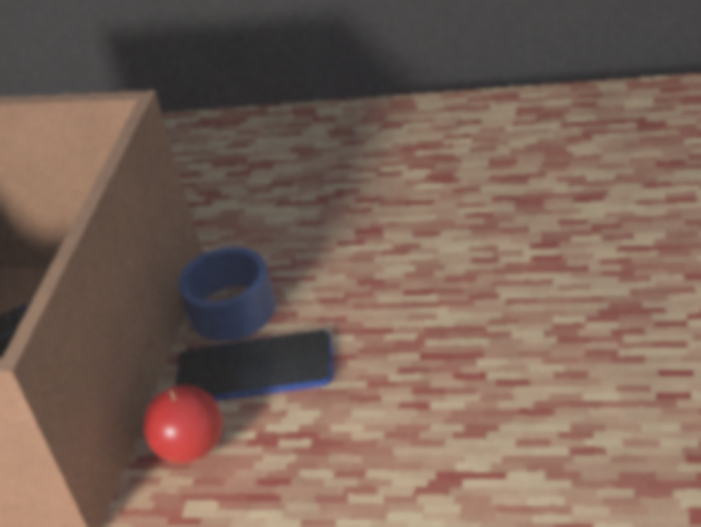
Give me the depth of the phone @ (258, 366). Report lengths in m. Answer in JSON. -> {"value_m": 1.19}
Which one is closer up, the point at (29, 521) or the point at (36, 275)? Answer in JSON. -> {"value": "point at (29, 521)"}
Checking: how far is the point at (246, 177) from my camera right now? Report lengths in m. Answer in JSON. -> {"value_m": 1.45}
Distance from camera to the point at (435, 77) minus distance to the point at (180, 356): what is it? Report lengths in m. Answer in JSON. -> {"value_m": 0.36}
Estimate, in the real 3D scene, the distance from the point at (180, 356) to the phone @ (258, 366). Report lengths in m. Answer in JSON. -> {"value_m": 0.09}
Looking at this photo, would you say the point at (84, 239) is nearer to the camera than the point at (51, 70)? Answer in JSON. -> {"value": true}
what's the real distance the point at (246, 177) to the point at (36, 275)
Report lengths in m. Answer in JSON. -> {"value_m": 0.27}
